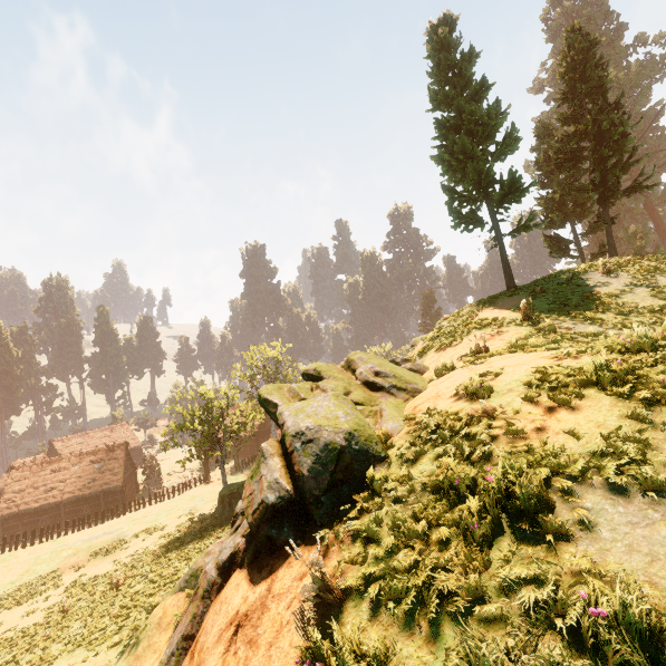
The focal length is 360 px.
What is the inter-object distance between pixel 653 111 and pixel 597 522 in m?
79.8

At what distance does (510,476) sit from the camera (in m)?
4.10

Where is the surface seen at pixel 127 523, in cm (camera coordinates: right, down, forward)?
(-1935, 1803, 3432)

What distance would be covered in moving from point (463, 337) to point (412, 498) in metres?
10.4

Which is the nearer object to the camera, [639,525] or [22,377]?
[639,525]

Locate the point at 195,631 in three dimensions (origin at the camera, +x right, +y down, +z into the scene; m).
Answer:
(-2.51, 5.48, 6.67)

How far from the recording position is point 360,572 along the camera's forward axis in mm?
4116

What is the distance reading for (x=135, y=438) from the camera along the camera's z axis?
225 feet

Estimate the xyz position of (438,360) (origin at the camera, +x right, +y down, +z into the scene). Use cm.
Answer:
(399, 105, 1336)

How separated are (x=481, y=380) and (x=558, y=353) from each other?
1817 mm

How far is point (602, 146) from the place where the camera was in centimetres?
2190

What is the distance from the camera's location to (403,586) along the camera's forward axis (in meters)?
3.77

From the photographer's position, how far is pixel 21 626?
2041cm

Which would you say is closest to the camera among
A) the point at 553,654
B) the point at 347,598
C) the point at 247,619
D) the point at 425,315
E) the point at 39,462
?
the point at 553,654

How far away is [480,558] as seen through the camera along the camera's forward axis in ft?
12.0

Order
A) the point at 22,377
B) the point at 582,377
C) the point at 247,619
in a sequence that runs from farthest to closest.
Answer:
the point at 22,377, the point at 582,377, the point at 247,619

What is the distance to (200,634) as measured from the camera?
610 centimetres

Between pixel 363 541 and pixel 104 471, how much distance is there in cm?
5215

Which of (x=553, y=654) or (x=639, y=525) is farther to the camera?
(x=639, y=525)

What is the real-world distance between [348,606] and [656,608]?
2.83 m

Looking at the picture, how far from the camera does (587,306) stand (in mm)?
13860

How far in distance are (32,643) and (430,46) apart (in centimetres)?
3627

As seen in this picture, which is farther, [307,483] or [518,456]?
[307,483]
